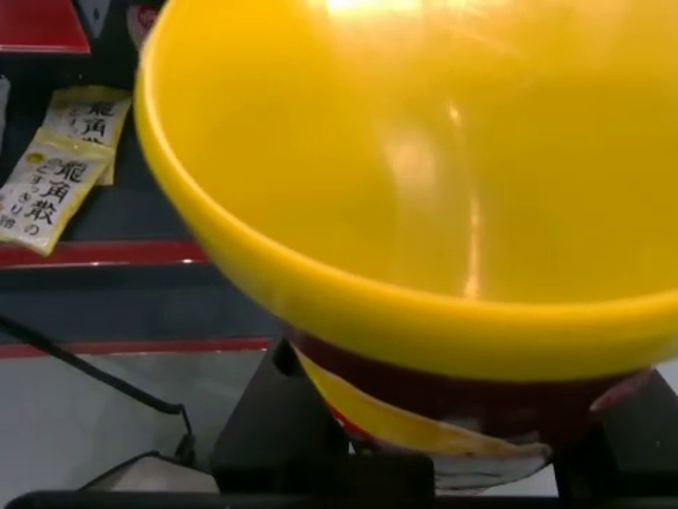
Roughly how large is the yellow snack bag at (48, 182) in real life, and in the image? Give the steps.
Physical span ≈ 18.3 cm
Edges: (9, 240), (77, 140)
Span in pixels = √((77 − 9)² + (240 − 140)²) = 121 px
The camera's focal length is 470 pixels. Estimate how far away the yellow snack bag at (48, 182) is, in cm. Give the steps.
Distance from the camera = focal length × physical span ÷ span in pixels = 470 × 18.3 ÷ 121 = 71.1 cm
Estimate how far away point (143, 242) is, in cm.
70.7
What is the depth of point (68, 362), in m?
1.06
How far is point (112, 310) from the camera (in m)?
1.04
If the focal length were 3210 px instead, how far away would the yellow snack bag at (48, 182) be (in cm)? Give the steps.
Distance from the camera = focal length × physical span ÷ span in pixels = 3210 × 18.3 ÷ 121 = 485.5 cm
